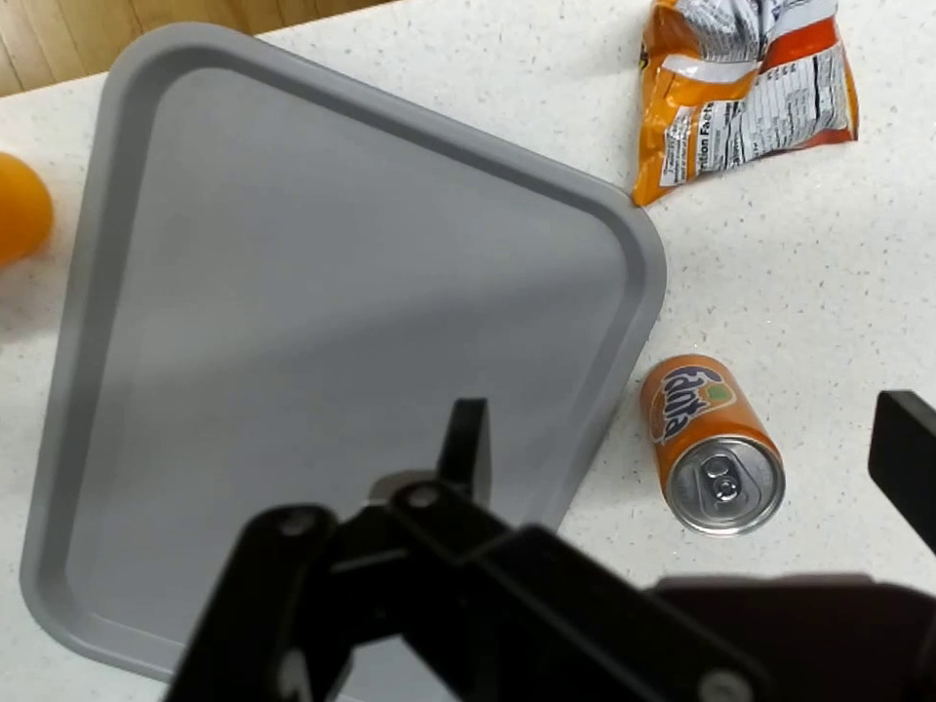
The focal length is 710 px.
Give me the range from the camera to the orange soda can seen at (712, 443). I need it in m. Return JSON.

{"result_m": 0.318}

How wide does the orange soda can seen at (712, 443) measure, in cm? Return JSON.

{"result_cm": 5.1}

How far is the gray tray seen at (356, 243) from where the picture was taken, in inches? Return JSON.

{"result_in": 15.5}

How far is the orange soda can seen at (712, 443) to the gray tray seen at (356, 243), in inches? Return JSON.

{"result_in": 8.6}

